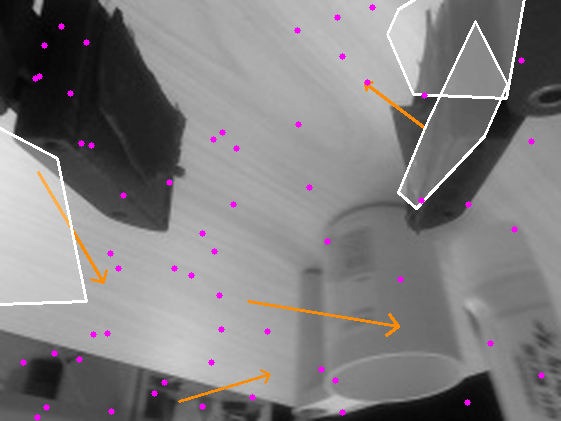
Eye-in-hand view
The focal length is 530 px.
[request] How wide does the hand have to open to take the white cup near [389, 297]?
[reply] approx. 67 millimeters
